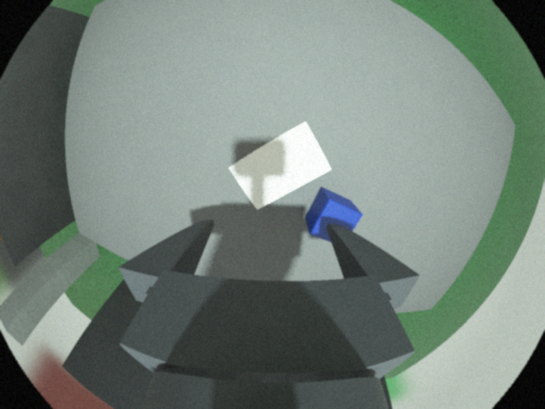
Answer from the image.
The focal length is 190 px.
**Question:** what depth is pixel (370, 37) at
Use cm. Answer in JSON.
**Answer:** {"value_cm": 13.0}

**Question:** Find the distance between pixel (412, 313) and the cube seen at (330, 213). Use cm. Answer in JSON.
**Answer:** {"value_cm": 213.9}

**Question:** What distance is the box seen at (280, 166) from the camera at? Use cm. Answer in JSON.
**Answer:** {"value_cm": 17.9}

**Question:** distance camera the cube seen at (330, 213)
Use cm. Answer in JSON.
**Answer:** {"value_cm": 17.2}

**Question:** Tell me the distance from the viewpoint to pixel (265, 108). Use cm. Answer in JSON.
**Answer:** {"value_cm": 17.6}

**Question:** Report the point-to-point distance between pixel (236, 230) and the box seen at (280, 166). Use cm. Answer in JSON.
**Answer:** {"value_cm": 10.4}

